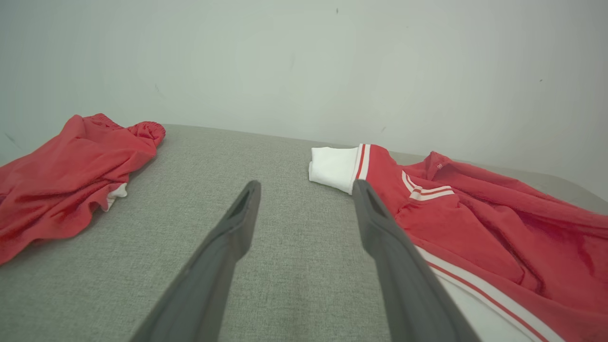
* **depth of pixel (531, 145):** 0.655m.
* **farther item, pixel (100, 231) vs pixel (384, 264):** Pixel (100, 231).
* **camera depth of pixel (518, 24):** 0.500m.
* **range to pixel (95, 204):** 0.210m.
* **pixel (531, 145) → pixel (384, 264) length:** 0.890m.
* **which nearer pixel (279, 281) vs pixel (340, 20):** Pixel (279, 281).
